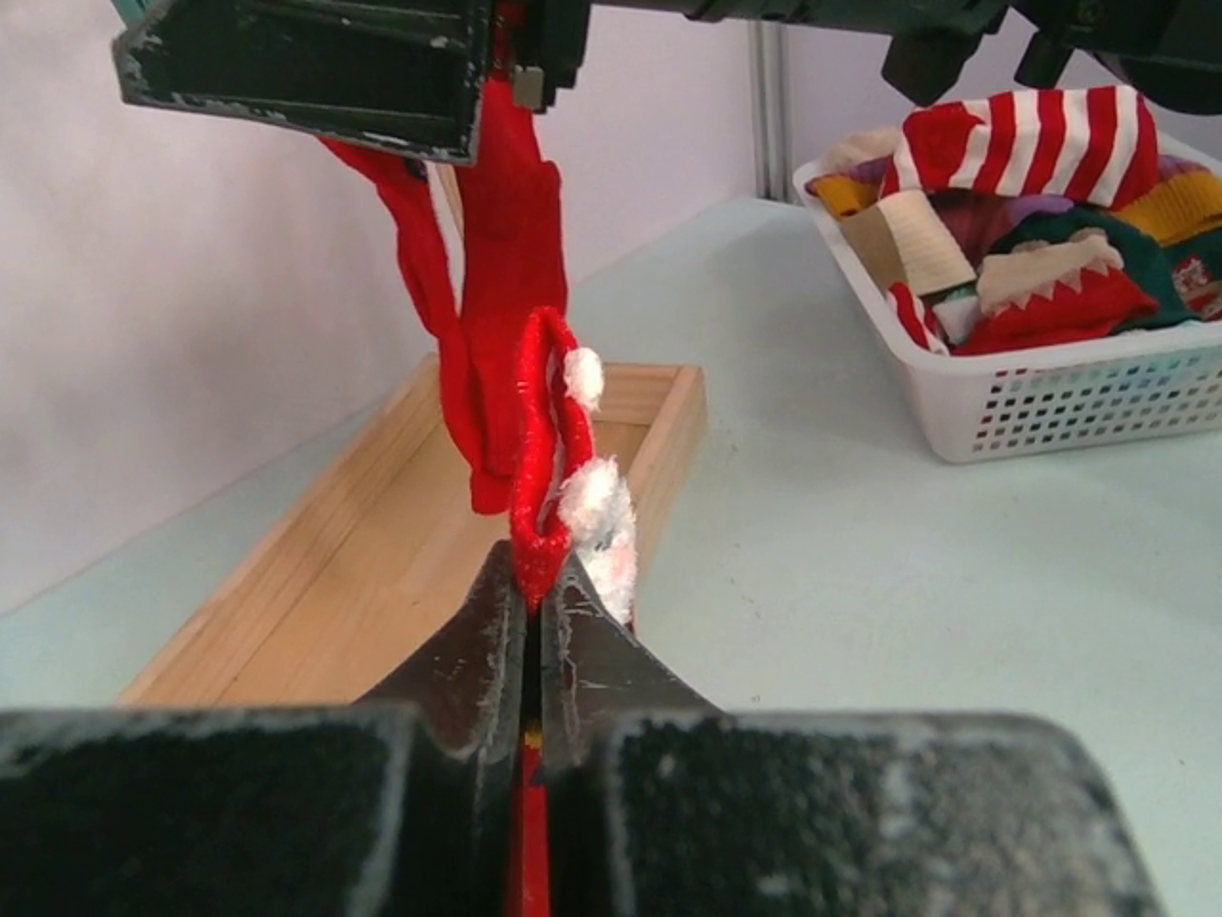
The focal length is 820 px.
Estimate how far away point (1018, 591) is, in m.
0.45
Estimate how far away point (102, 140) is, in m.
0.54
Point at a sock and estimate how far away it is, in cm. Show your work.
Position in the image: (1033, 142)
Edges: (1019, 90), (1019, 195)
Apparent size = 195 - 90 = 105 px
Real size ≈ 6.8 cm
Distance from the camera = focal length * real size / apparent size = 820 * 6.8 / 105 = 53.1 cm
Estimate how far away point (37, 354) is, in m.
0.56
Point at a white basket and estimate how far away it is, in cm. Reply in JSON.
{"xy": [1175, 381], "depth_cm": 46.5}
